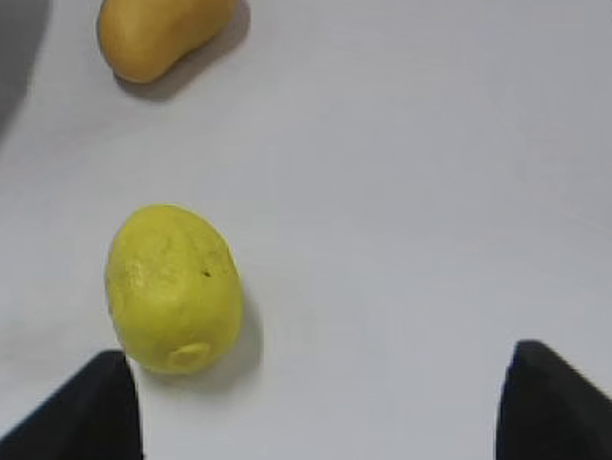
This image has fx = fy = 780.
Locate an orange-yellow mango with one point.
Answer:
x=167, y=8
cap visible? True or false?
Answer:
False
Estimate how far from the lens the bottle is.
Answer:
I can't see the bottle here.
